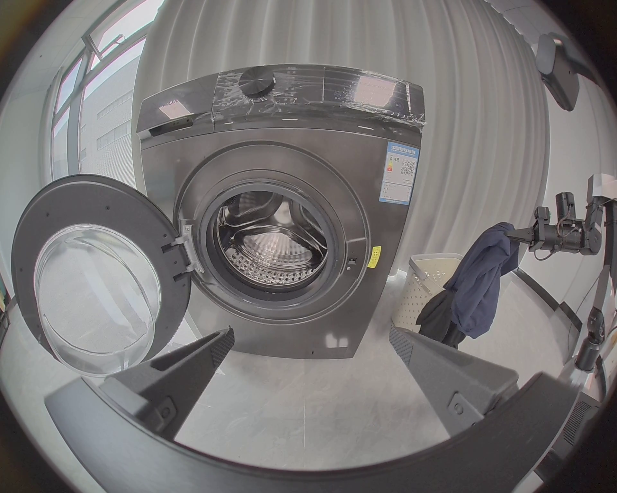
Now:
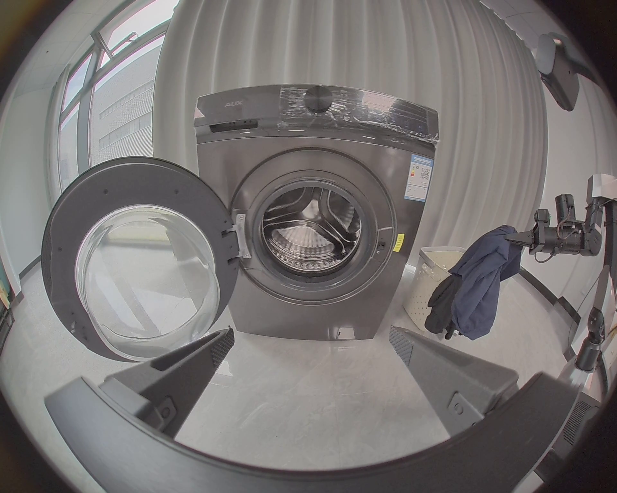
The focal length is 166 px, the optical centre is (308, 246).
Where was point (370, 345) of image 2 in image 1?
[349, 365]
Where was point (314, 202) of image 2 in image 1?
[285, 205]
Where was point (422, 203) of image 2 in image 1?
[405, 206]
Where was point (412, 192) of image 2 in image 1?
[389, 192]
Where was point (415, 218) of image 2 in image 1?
[396, 224]
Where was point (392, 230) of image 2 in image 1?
[365, 241]
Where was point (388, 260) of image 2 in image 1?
[362, 276]
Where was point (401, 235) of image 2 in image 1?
[377, 248]
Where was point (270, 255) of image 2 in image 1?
[229, 268]
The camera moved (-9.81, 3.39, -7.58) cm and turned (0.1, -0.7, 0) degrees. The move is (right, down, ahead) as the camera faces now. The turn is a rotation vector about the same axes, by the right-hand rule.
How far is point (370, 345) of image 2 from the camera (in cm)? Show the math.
Same point in image 1: (349, 365)
Lens distortion: too large to triangulate
Depth by eye ≈ 62.5 cm
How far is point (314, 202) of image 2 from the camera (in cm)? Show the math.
Same point in image 1: (285, 205)
Lens distortion: small
With the camera's turn undone = (285, 205) rotated by (-0.1, 0.7, 0) degrees = (287, 205)
Parallax in x = 287 - 314 = -27 px
Pixels from centre = 287 - 308 = -21 px
Depth = (focal length × move right - pixels from centre × move ahead) / parallax = (166 × (-9.81) - (-21) × (-7.58)) / (-27) = (-1628.46 - 159.18) / (-27) = -1787.64 / (-27) = 66.2 cm
